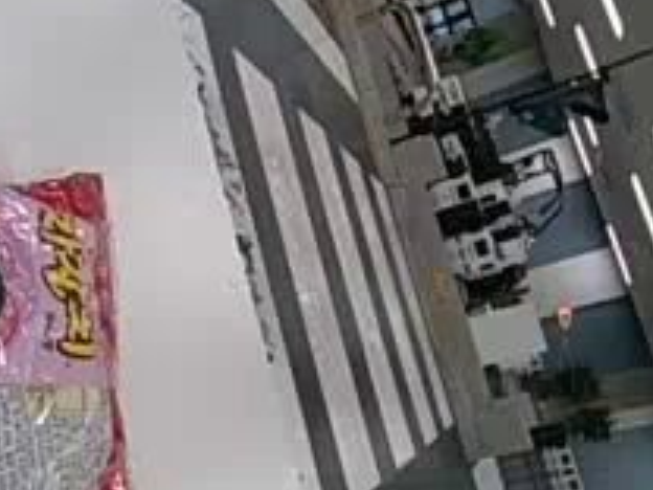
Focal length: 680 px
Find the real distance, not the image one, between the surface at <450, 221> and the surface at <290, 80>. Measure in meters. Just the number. 5.30
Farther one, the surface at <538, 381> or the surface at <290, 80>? surface at <538, 381>
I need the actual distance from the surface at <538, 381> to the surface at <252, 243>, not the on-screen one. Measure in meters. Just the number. 11.88
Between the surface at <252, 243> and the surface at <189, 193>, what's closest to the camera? surface at <189, 193>
